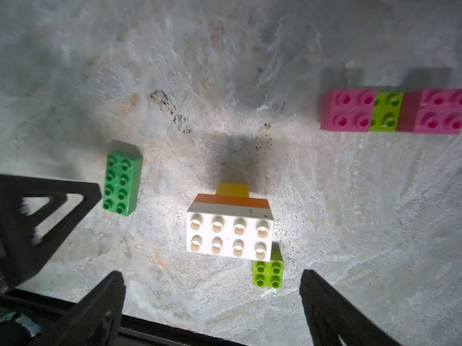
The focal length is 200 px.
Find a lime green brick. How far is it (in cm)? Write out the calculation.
Pixel: (124, 163)
Edge pixels: (105, 181), (138, 185)
Apparent span = √((138 − 105)² + (185 − 181)²) = 33 px
Real span ≈ 3.6 cm
Distance = focal length × real span / apparent span = 200 × 3.6 / 33 = 21.8 cm
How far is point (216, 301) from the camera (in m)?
0.255
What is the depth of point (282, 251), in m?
0.226
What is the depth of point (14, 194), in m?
0.124
